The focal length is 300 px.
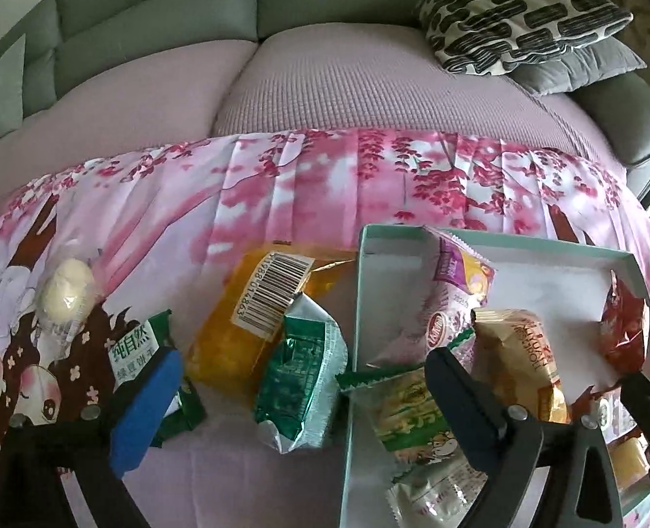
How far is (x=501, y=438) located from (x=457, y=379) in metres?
0.027

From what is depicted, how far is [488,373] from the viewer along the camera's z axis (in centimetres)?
14.4

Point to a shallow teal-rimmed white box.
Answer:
(363, 300)

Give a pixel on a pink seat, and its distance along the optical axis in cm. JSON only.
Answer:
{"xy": [351, 78], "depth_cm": 36.5}

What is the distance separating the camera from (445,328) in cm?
14.1

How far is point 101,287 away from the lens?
19.9cm

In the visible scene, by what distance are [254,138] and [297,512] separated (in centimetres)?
33.5

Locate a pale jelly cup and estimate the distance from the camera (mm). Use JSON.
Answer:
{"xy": [64, 287], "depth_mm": 160}

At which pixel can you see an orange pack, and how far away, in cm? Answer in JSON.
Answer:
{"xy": [255, 320], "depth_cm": 13.8}

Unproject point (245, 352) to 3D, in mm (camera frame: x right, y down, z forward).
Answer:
(-37, 42, 134)

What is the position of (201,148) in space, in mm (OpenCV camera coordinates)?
(-131, -125, 285)

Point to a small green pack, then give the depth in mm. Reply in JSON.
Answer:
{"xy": [135, 352], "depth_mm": 151}

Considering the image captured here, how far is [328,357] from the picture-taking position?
0.125 metres

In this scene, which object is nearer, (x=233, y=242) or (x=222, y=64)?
(x=233, y=242)

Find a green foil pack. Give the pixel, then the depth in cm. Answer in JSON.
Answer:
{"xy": [300, 378], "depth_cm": 11.9}

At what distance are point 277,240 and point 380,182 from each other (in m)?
0.103

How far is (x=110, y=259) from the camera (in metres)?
0.213

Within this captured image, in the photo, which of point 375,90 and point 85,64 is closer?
point 375,90

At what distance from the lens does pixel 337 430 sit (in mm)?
151

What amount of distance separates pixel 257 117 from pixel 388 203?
0.221m

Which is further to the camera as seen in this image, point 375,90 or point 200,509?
point 375,90

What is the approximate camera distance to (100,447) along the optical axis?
0.046 meters

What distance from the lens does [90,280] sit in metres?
0.183
